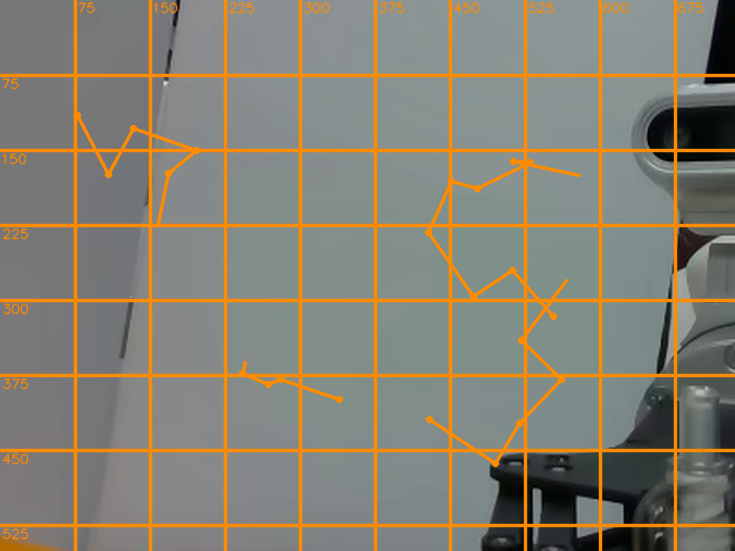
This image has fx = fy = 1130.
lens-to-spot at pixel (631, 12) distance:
814 mm
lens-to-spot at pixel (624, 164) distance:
812 mm
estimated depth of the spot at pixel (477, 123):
815 mm
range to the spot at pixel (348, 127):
818 mm
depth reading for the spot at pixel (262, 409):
824 mm
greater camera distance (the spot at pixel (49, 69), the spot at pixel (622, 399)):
the spot at pixel (622, 399)
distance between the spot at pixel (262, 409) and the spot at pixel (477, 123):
260 mm
